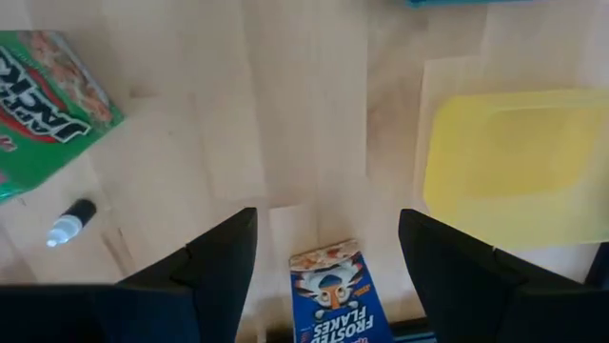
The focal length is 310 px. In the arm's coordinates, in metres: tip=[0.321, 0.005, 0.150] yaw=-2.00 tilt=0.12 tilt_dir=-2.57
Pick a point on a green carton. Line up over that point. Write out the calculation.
Green carton: pixel (60, 113)
Where the gripper would land: (297, 112)
Error right in the picture ~ -0.145 m
Error up in the picture ~ 0.018 m
Picture right, in the arm's axes = (cos(yaw), sin(yaw)) = (cos(-2.00), sin(-2.00)) = (-0.416, -0.909)
Picture up, in the arm's axes = (-sin(yaw), cos(yaw)) = (0.909, -0.416)
Move = error right * picture right + error up * picture up = -0.145 * (-0.416, -0.909) + 0.018 * (0.909, -0.416) = (0.077, 0.124) m
New position = tip + move = (0.321, 0.005) + (0.077, 0.124) = (0.398, 0.129) m
Distance to move = sqrt(0.077**2 + 0.124**2) = 0.146 m
Lined up before the move (within 0.02 m)? 0.146 >= 0.02, so no
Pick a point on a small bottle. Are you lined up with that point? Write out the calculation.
Small bottle: pixel (68, 225)
Where the gripper would land: (297, 112)
Error right in the picture ~ -0.187 m
Error up in the picture ~ -0.079 m
Picture right, in the arm's axes = (cos(yaw), sin(yaw)) = (cos(-2.00), sin(-2.00)) = (-0.416, -0.909)
Picture up, in the arm's axes = (-sin(yaw), cos(yaw)) = (0.909, -0.416)
Move = error right * picture right + error up * picture up = -0.187 * (-0.416, -0.909) + (-0.079) * (0.909, -0.416) = (0.006, 0.203) m
New position = tip + move = (0.321, 0.005) + (0.006, 0.203) = (0.327, 0.208) m
Distance to move = sqrt(0.006**2 + 0.203**2) = 0.203 m
Lined up (within 0.02 m)? 0.203 >= 0.02, so no
